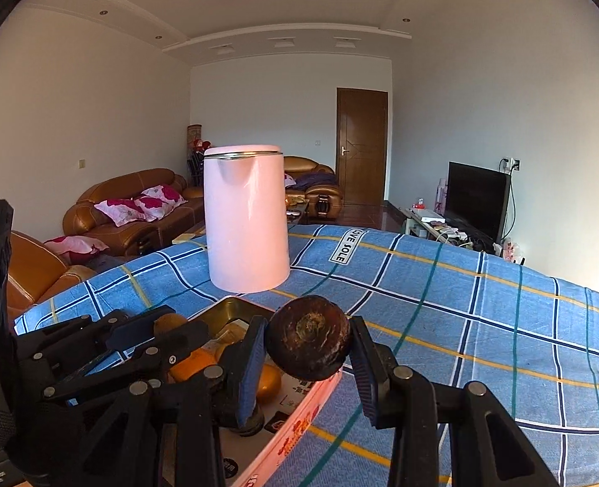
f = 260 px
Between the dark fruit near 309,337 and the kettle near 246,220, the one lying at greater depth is the kettle.
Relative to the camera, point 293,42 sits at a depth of 310.8 centimeters.
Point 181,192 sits 321.6 centimeters from the camera.
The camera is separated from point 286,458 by 14.6 centimeters.
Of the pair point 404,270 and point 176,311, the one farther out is point 404,270.
